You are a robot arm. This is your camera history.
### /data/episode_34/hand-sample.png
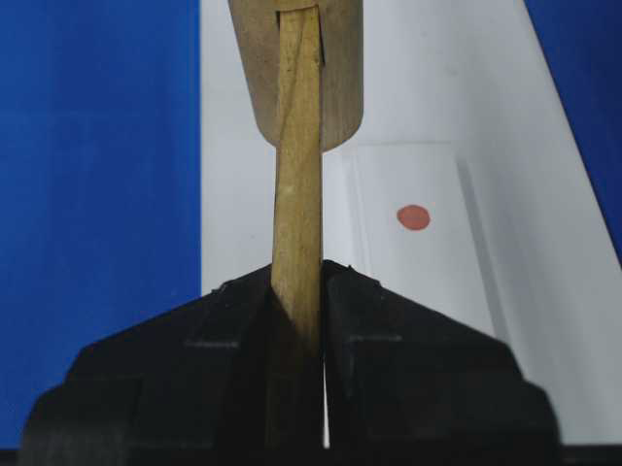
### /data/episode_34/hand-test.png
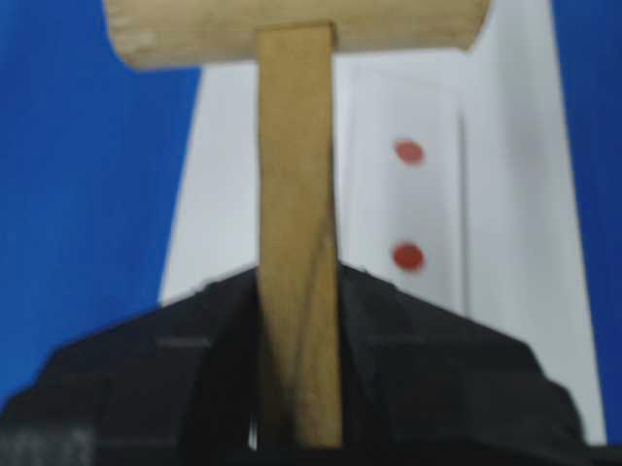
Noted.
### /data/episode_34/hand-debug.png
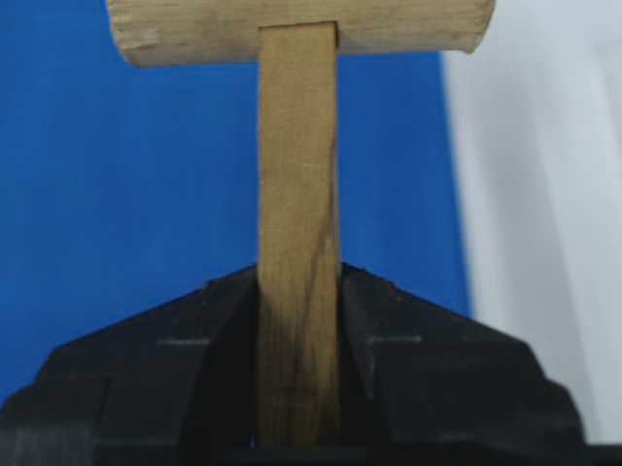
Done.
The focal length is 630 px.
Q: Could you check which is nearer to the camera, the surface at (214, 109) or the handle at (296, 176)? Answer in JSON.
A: {"result": "handle at (296, 176)"}
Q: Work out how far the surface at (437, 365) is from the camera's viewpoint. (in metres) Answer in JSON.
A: {"result_m": 0.077}
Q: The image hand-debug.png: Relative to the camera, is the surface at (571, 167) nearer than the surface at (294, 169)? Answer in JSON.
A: {"result": false}
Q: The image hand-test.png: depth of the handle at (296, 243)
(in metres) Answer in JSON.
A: {"result_m": 0.126}
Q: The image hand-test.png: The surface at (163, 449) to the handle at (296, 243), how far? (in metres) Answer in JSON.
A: {"result_m": 0.068}
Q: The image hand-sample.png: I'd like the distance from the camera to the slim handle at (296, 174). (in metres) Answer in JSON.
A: {"result_m": 0.132}
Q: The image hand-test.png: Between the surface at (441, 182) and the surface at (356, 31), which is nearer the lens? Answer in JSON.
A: {"result": "surface at (356, 31)"}
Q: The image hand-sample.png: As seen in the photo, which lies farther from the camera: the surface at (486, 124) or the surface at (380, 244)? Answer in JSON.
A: {"result": "surface at (486, 124)"}
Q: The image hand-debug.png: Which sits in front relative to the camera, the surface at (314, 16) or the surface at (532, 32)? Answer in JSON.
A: {"result": "surface at (314, 16)"}
